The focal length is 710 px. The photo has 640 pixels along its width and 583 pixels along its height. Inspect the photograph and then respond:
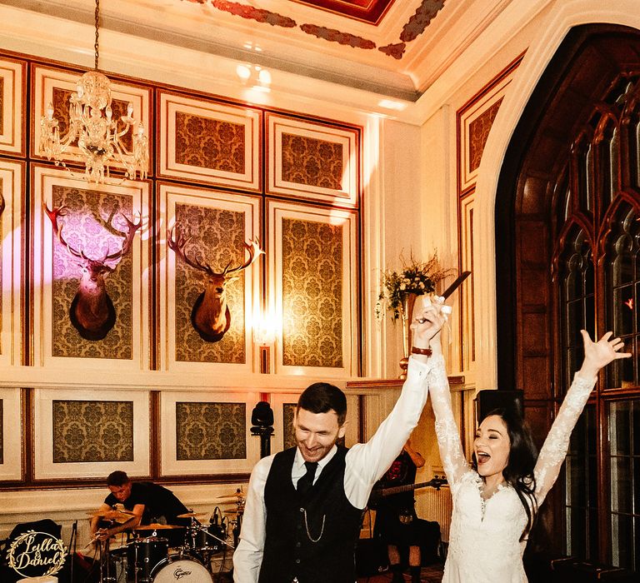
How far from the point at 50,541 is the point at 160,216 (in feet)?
10.9

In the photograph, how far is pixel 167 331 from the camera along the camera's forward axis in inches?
278

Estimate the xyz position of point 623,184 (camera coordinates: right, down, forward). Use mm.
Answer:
(2379, -839, 5594)

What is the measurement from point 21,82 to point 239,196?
2.34 meters

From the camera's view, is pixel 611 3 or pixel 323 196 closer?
pixel 611 3

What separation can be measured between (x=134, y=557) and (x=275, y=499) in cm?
347

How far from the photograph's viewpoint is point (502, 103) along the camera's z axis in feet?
21.6

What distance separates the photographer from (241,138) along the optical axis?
7641 mm

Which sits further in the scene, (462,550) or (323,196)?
(323,196)

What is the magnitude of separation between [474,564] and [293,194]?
18.3 feet

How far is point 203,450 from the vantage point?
278 inches

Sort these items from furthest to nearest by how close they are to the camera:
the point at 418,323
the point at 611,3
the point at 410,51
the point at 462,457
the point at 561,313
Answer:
1. the point at 410,51
2. the point at 561,313
3. the point at 611,3
4. the point at 462,457
5. the point at 418,323

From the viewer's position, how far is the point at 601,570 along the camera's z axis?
5.14 m

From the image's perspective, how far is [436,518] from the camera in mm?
7285

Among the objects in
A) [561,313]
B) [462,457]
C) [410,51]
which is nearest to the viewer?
[462,457]

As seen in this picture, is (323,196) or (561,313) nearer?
(561,313)

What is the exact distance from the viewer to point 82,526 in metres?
6.42

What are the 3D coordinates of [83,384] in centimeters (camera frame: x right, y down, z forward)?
(-217, 85, 657)

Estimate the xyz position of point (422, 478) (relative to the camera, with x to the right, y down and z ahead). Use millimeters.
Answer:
(1079, 1977, 7547)

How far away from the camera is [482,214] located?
680 cm

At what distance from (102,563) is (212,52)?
5.03 metres

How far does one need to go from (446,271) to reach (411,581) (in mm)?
3089

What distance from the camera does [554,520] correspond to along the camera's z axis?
6.12 meters
